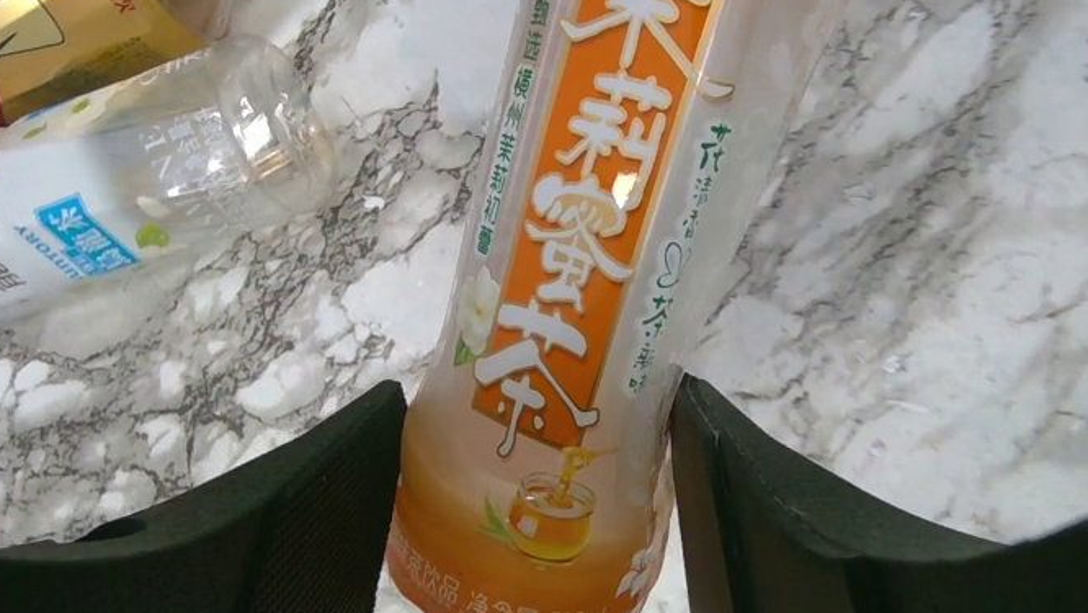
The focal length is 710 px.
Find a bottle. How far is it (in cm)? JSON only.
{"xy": [177, 159], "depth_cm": 22.7}
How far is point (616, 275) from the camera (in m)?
0.11
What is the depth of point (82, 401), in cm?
29.5
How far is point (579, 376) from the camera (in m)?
0.12
